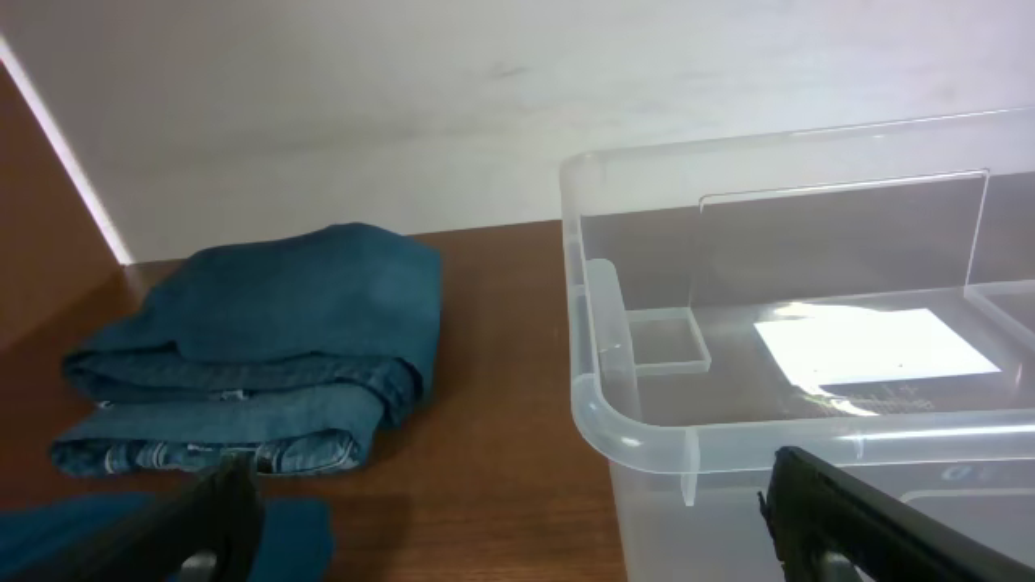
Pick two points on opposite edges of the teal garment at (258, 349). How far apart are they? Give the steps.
Actual size ≈ 25.6 cm
Opposite edges: (78, 349), (435, 349)
Apparent size = 435 − 78 = 357 px
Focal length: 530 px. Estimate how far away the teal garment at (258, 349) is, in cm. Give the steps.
Distance from the camera = focal length × actual size / apparent size = 530 × 25.6 / 357 = 38.0 cm
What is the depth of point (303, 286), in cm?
41.9
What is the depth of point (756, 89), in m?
0.54
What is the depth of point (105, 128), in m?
0.59
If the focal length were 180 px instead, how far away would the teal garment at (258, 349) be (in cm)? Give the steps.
Distance from the camera = focal length × actual size / apparent size = 180 × 25.6 / 357 = 12.9 cm
